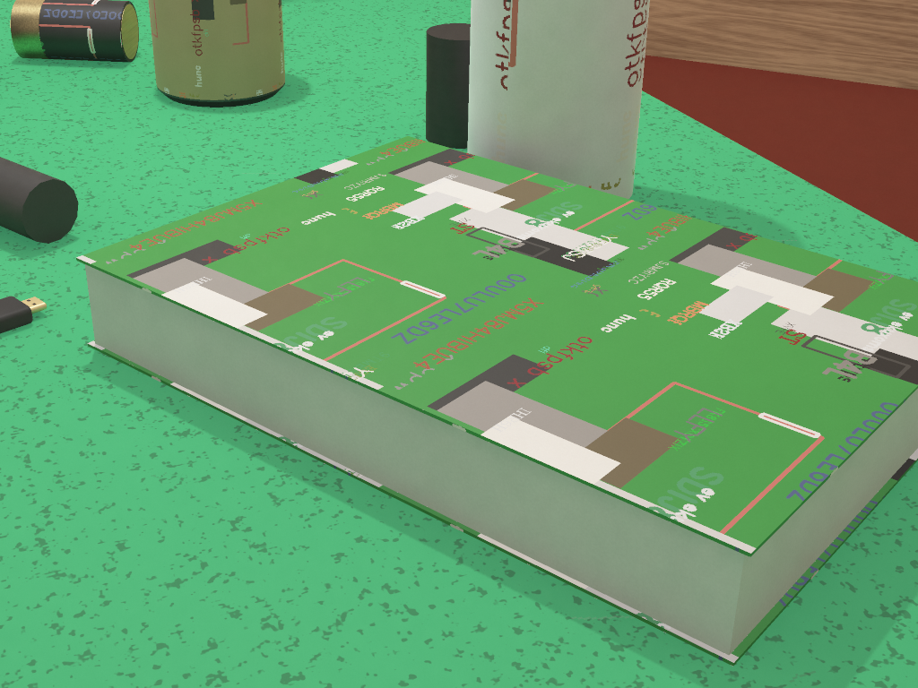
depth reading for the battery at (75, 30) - 27.0 inches
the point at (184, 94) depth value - 24.9 inches
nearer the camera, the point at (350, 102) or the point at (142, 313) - the point at (142, 313)
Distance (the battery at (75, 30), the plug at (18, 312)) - 12.5 inches
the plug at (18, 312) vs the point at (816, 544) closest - the point at (816, 544)
